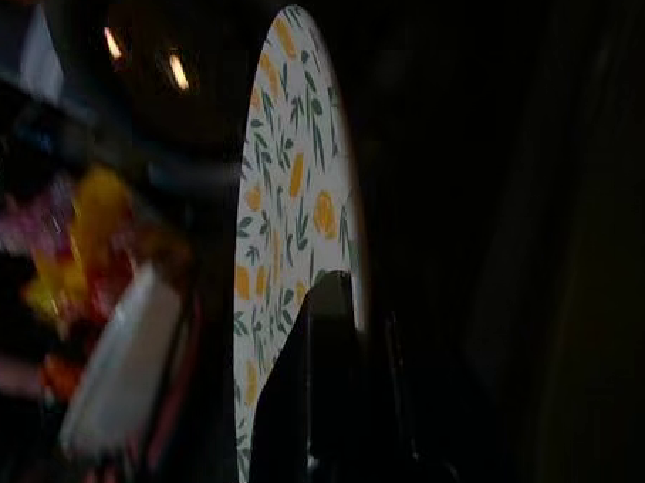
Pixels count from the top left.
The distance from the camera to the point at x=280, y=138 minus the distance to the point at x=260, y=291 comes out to -3 cm.
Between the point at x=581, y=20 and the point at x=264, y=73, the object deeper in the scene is the point at x=581, y=20.
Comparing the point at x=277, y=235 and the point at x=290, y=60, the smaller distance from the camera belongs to the point at x=290, y=60.
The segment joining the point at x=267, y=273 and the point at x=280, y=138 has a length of 5 cm.
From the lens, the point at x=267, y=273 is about 20 cm away.
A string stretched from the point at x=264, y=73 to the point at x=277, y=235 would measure 6 cm.
